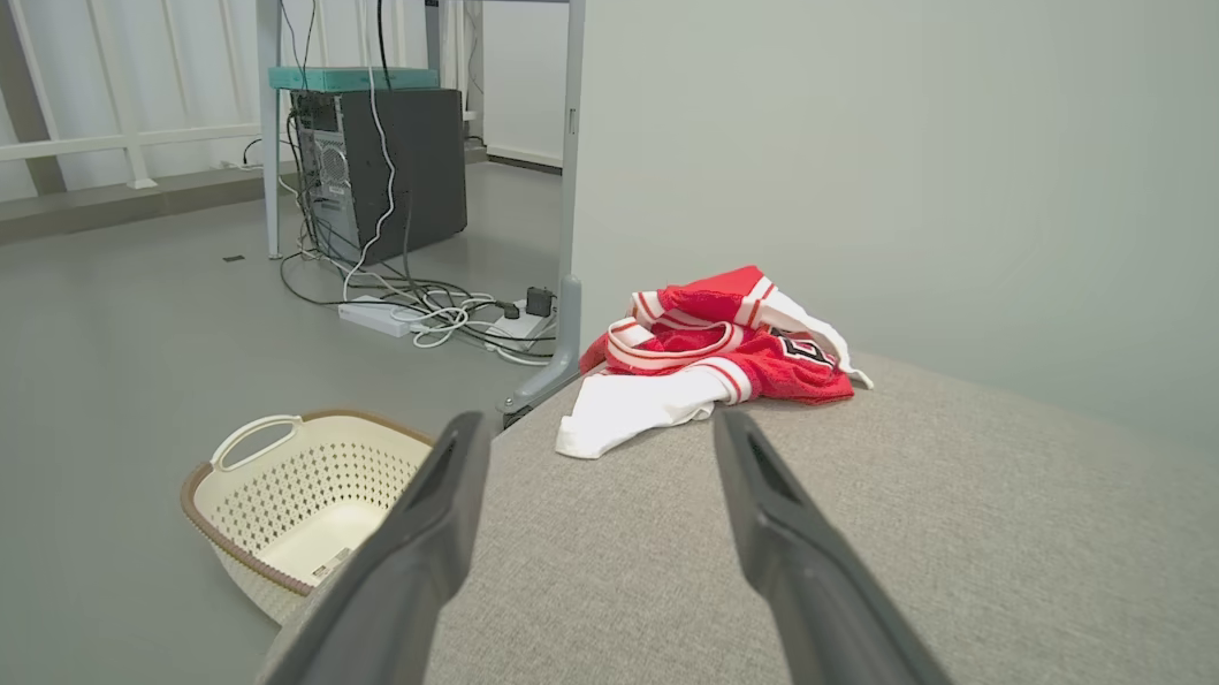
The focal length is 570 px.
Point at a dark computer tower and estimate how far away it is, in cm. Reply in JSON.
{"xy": [345, 170], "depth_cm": 148.9}
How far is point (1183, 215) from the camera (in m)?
0.573
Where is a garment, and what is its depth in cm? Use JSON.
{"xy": [720, 341], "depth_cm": 41.4}
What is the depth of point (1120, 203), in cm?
59.7
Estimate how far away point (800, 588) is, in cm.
7.0
